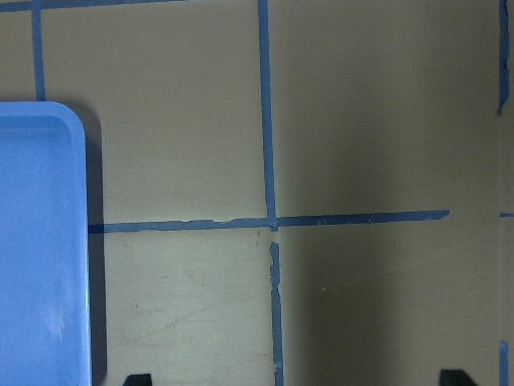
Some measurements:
How far forward of the tool tip is the blue tray @ (12, 219), along the tool axis? Use mm. Answer in JSON. Answer: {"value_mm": 346}
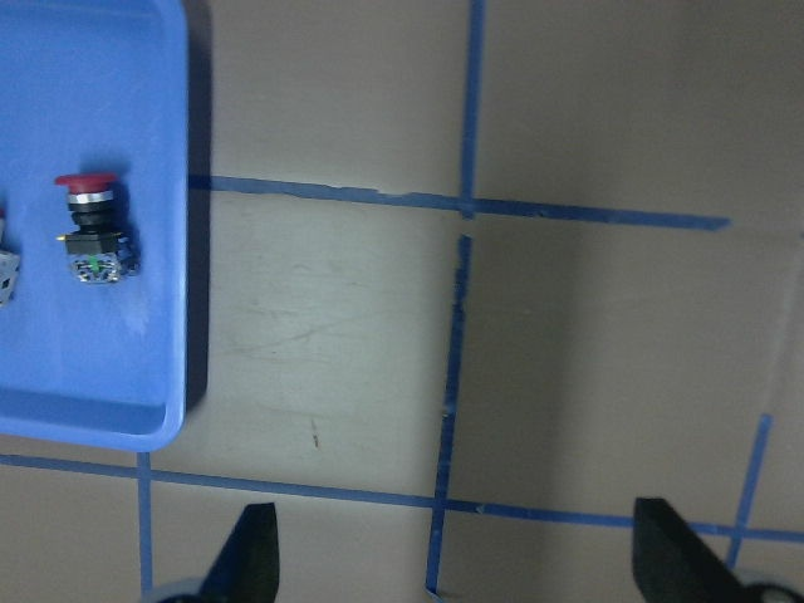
How far forward of the tool tip is the blue tray @ (93, 91), along the tool axis? Use mm. Answer in JSON. Answer: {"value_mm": 229}
